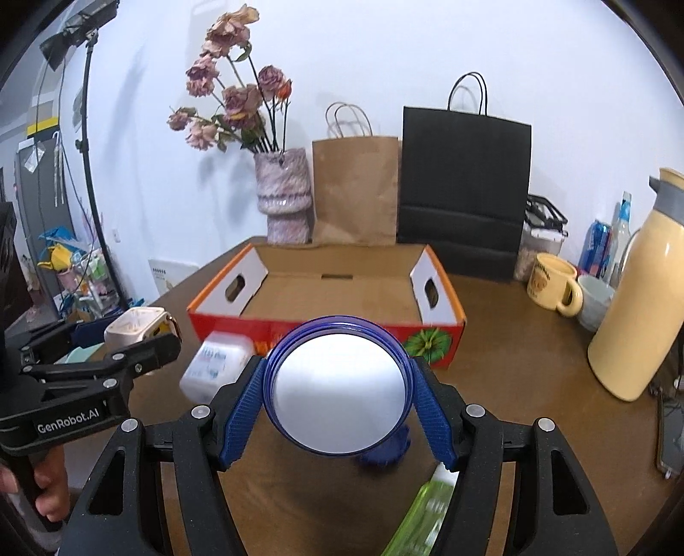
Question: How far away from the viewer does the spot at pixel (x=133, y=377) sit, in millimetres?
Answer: 99

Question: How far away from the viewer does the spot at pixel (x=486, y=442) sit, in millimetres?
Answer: 55

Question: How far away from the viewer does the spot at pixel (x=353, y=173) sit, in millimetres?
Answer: 524

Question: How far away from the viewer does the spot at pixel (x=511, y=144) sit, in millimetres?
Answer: 342

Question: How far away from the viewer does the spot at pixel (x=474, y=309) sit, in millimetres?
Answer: 389

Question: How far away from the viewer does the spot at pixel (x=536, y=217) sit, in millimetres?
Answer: 393

